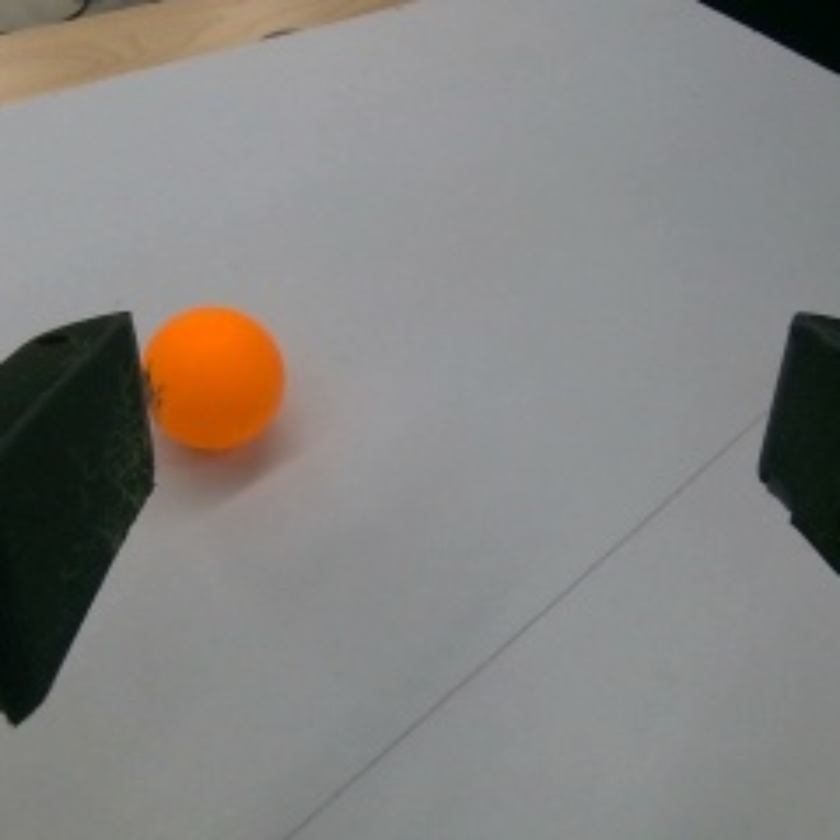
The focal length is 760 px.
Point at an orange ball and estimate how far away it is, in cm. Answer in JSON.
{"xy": [211, 358], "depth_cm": 19.8}
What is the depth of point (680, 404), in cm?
26.2
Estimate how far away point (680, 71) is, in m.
0.43
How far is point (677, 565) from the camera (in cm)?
22.0
